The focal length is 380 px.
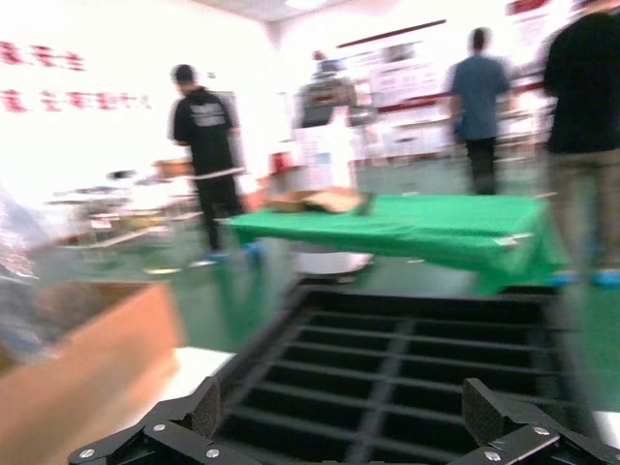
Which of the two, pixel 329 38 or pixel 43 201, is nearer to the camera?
pixel 43 201

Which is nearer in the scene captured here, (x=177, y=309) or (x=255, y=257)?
(x=177, y=309)

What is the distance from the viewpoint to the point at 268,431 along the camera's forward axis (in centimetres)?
32.2

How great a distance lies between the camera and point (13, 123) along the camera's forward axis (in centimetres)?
458.1

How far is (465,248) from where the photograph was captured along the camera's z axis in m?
1.062

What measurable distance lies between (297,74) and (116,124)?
4.126 metres

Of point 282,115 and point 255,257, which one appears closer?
point 255,257

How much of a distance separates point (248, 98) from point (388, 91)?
9.871 ft

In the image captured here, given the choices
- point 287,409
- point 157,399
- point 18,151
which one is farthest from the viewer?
point 18,151

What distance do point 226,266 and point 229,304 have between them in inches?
32.58

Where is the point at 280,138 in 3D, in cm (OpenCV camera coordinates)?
(-76.9, -234.4, 920.6)

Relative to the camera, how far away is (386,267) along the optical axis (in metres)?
2.788

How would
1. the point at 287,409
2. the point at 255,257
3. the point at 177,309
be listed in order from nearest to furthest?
the point at 287,409
the point at 177,309
the point at 255,257

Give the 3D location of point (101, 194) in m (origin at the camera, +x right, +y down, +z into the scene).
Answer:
(-2.256, -0.434, 4.031)

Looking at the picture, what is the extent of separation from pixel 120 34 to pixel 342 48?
13.098 ft

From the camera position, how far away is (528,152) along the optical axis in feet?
19.373

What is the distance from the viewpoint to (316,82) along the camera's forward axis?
8.806ft

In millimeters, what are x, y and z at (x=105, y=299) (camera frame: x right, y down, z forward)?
(-373, 117, 679)

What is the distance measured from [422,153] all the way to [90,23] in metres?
5.707

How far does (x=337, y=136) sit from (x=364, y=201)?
110.4cm

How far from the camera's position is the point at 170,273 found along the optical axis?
3.453 metres

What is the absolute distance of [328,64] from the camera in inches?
104.27

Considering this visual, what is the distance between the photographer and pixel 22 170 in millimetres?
4666
